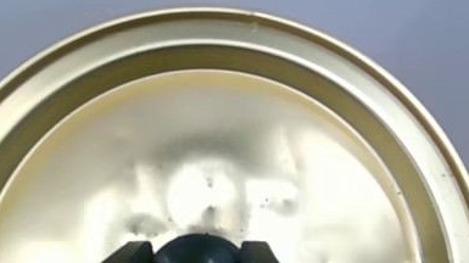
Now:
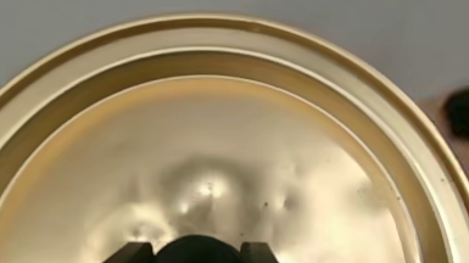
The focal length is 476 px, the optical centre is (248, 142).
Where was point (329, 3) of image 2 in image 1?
hidden
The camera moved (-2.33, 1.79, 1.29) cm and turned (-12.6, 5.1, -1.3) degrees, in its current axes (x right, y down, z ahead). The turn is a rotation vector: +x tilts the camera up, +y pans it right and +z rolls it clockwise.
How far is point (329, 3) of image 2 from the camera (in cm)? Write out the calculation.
Match in image 1: hidden, so can't triangulate
Depth by eye ≈ 31.0 cm
